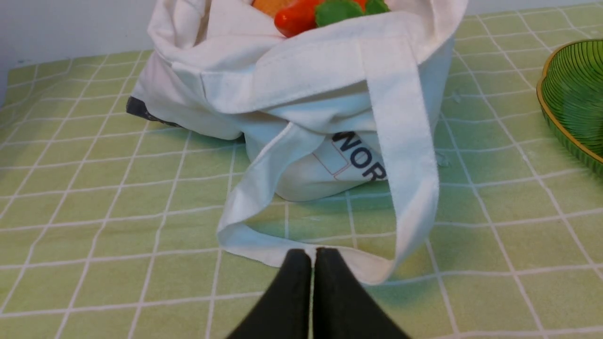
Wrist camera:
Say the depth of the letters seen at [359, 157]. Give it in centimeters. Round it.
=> 26 cm.
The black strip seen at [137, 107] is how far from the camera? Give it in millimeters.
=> 354 mm.
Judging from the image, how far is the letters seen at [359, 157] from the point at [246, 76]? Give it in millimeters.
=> 85 mm.
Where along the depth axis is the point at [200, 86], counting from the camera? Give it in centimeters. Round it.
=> 23 cm.
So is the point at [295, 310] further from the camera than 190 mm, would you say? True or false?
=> False.
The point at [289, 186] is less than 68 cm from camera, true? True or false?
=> True.
